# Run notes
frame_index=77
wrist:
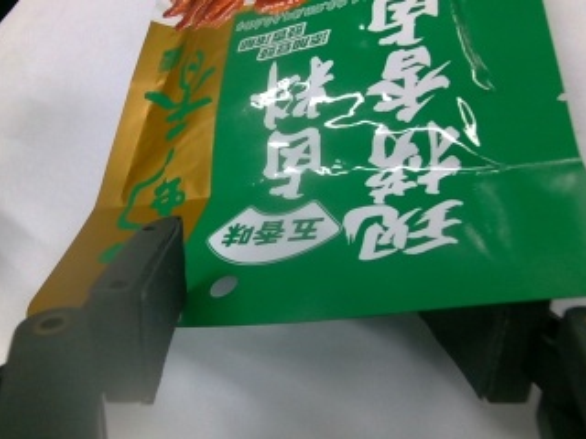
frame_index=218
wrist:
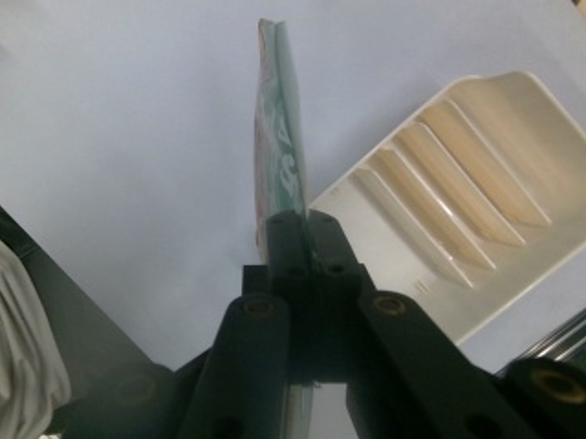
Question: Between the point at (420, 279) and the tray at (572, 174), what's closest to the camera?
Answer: tray at (572, 174)

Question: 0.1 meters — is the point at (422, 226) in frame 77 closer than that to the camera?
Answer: Yes

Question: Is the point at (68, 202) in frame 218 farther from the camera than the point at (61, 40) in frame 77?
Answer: Yes

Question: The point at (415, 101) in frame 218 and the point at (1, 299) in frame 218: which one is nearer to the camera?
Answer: point at (415, 101) in frame 218

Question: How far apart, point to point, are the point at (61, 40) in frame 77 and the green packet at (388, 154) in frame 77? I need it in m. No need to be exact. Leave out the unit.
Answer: 0.23

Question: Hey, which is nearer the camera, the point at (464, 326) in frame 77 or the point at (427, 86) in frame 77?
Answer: point at (464, 326) in frame 77

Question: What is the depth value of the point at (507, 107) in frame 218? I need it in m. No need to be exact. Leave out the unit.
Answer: 0.31

